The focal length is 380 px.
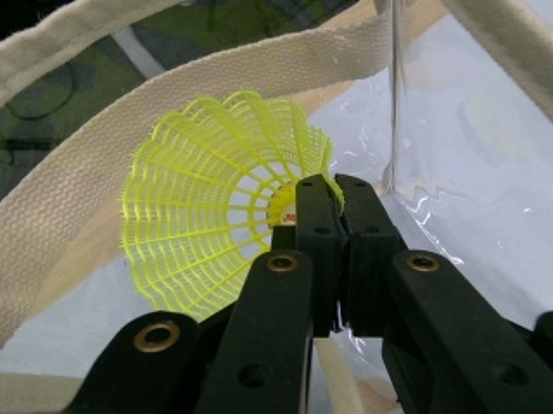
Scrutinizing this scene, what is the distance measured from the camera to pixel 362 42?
12.0 cm

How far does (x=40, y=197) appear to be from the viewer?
0.432ft

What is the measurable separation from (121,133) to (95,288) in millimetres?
178

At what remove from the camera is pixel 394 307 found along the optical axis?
3.07 inches

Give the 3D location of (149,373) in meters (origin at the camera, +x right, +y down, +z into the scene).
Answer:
(-0.018, 0.024, 0.055)

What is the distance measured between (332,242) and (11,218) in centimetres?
10.5

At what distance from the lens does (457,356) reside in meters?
0.050

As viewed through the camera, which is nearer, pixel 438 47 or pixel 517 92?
pixel 517 92

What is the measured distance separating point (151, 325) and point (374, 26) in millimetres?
106

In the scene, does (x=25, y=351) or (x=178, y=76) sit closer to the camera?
(x=178, y=76)

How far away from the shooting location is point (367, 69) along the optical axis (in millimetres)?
130

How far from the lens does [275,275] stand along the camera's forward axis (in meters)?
0.073

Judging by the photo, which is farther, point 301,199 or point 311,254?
point 301,199

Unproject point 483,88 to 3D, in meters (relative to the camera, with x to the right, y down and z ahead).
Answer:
(0.170, -0.098, 0.295)

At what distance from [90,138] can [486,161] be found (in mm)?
256

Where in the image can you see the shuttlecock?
[206,207]

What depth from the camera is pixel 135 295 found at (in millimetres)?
271

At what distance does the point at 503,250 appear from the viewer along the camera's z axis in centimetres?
23.5
